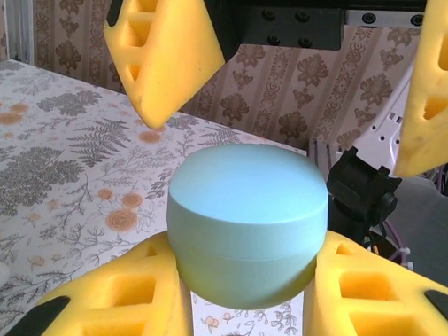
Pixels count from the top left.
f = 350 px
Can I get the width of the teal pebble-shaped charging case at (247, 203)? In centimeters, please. 3.5cm
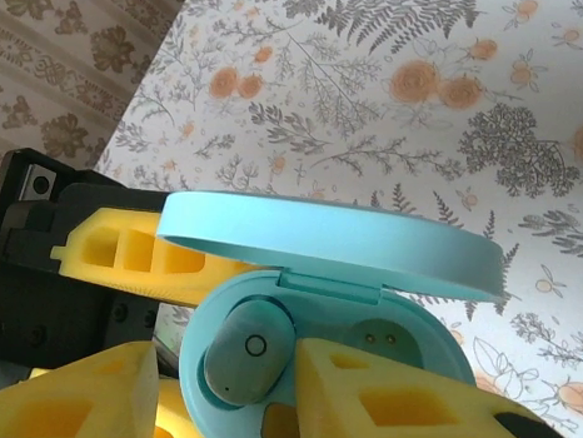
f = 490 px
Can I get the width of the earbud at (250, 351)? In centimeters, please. 1.5cm
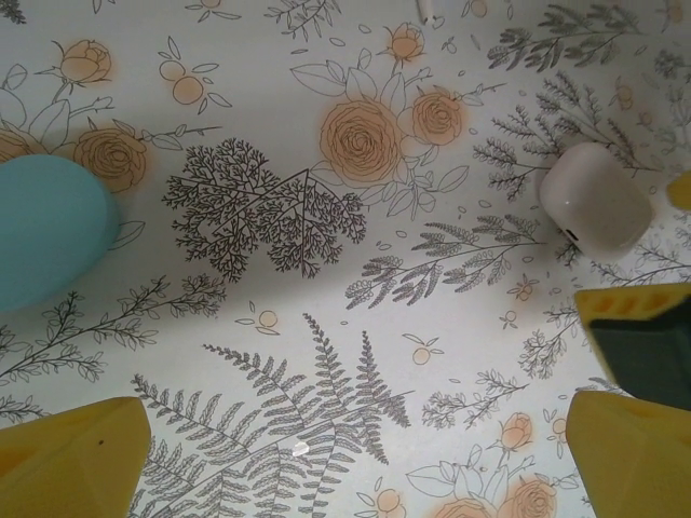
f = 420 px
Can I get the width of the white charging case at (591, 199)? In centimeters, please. 5.8cm
